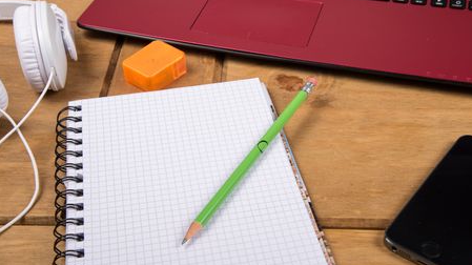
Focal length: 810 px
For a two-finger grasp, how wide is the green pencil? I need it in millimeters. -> 7
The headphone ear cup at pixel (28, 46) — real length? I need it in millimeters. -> 73
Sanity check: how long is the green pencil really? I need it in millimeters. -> 163
